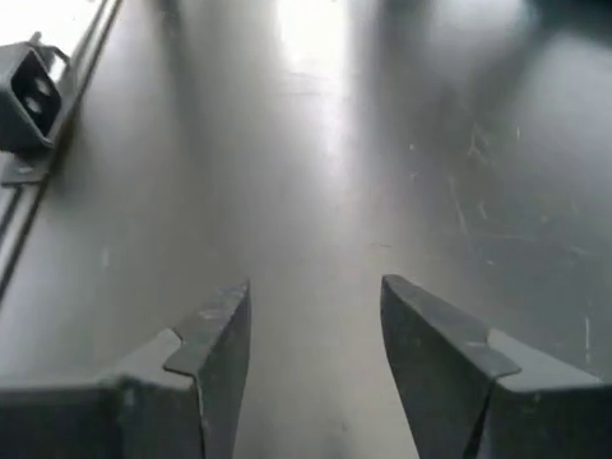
> The point near (x=18, y=78) is how far from the camera? Answer in cm.
22 cm
> Which of the spot at (x=221, y=413) and the spot at (x=96, y=119) is at the front, depth-wise?
The spot at (x=221, y=413)
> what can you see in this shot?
A scuffed grey surface, two dark gripper fingers, and a dark boxy part by a rail at the upper left.
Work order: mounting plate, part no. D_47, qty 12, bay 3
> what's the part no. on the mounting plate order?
The part number is D_47.
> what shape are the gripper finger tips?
They're angular and wedge-like, narrowing toward the tips.
> From where this photo was taken, how far away is the spot at (x=288, y=64)? Answer in cm.
32 cm
> Which object has the greater depth, the point near (x=4, y=265) or the spot at (x=237, y=47)?
The spot at (x=237, y=47)
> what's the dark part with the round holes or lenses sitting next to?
It's next to the long rail-like strip along the left edge.
